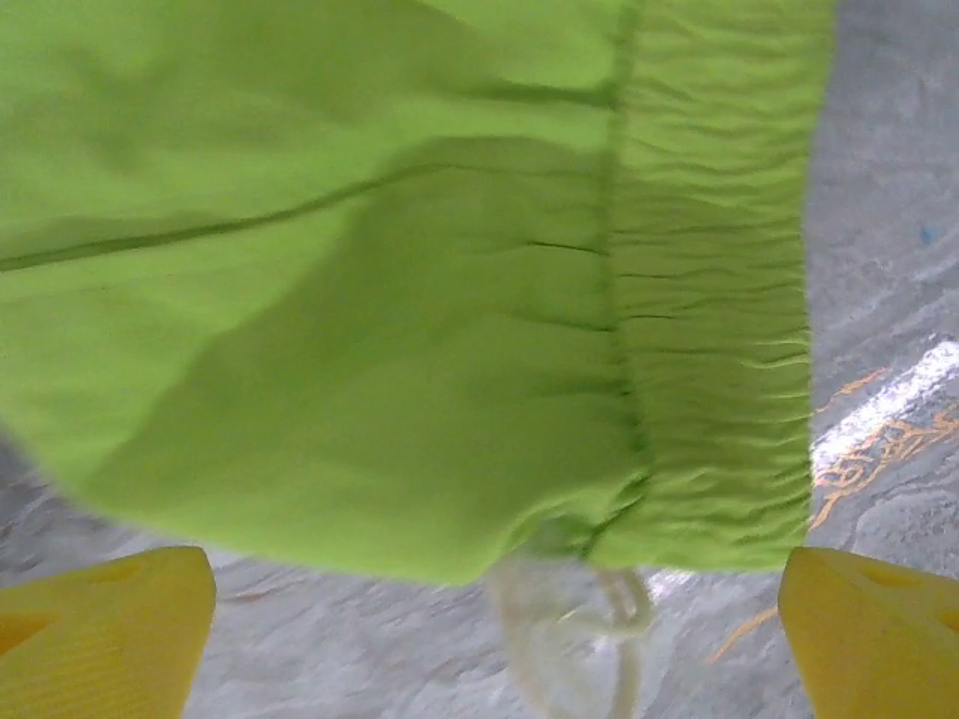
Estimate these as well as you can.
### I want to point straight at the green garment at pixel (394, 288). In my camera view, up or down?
Up

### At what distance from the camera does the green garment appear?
Around 142 millimetres

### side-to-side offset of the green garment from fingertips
Left by 24 millimetres

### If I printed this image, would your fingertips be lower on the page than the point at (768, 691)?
No

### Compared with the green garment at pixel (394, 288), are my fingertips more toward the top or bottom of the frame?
Bottom

